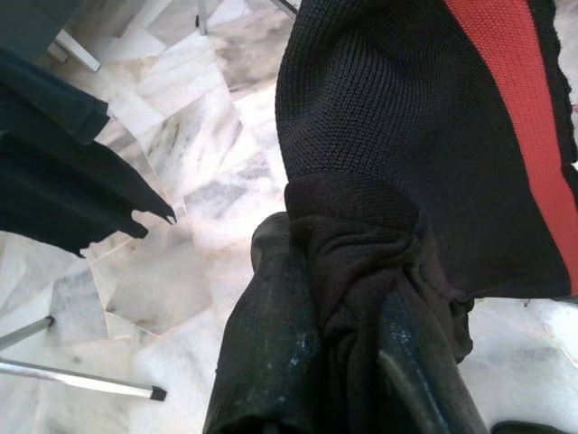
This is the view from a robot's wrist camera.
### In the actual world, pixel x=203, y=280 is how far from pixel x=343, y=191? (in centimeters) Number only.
89.0

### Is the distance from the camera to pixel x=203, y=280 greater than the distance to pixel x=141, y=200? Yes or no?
Yes

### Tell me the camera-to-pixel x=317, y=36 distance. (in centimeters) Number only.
8.0

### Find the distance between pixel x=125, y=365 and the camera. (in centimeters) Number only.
90.9

